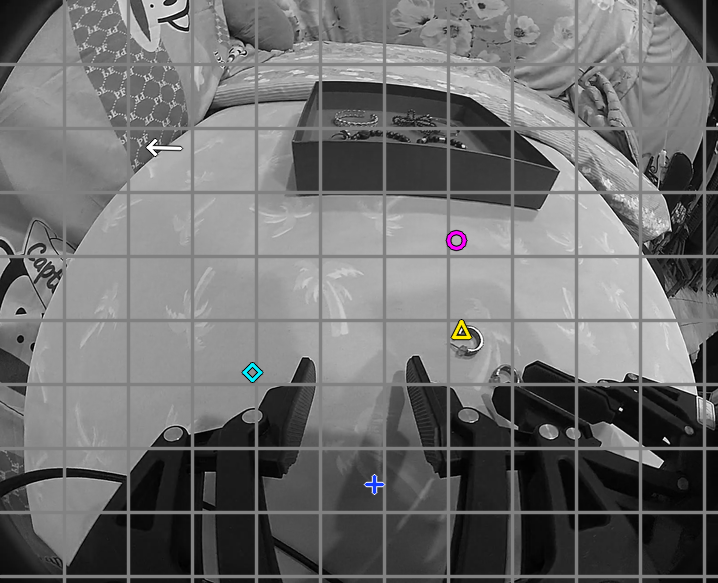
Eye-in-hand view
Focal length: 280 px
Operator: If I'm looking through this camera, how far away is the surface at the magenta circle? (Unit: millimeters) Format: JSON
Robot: {"value_mm": 196}
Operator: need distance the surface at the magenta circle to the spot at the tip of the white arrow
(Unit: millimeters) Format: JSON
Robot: {"value_mm": 372}
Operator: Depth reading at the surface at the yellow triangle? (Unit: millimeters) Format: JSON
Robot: {"value_mm": 151}
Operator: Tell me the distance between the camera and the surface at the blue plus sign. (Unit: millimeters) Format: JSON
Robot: {"value_mm": 102}
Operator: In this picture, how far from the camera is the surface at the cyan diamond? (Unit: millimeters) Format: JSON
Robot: {"value_mm": 130}
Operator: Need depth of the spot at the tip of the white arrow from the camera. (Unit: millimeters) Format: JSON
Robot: {"value_mm": 239}
